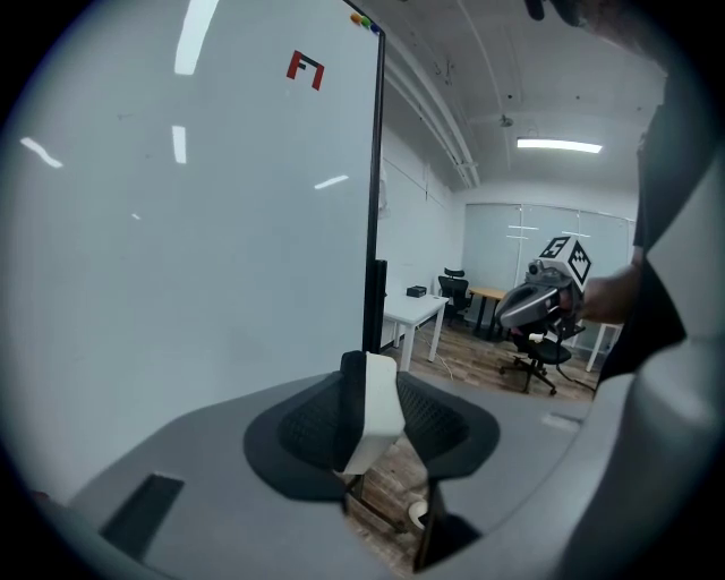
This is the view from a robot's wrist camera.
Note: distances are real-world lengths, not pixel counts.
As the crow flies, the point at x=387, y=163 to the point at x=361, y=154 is 1.776 m.
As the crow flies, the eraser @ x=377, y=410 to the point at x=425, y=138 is 3.233 m.
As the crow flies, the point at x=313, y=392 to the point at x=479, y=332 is 3.389 m.
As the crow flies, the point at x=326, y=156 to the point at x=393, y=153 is 2.006 m.
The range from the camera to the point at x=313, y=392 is 0.080 m.
